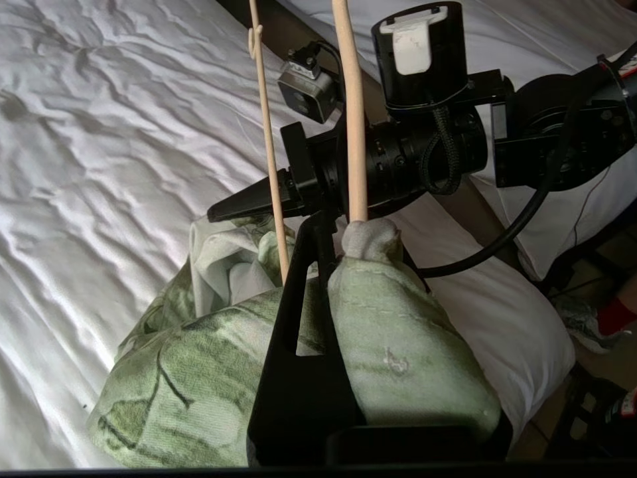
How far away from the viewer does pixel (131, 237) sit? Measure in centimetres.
Close to 50.0 cm.
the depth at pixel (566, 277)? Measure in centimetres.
140.9 cm from the camera.
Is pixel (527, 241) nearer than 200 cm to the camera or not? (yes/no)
yes
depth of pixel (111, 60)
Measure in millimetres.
Somewhere near 659 mm.
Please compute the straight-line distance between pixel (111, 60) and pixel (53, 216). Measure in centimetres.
It comes to 30.5 cm.
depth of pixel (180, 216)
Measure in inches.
It's about 21.0 in away.
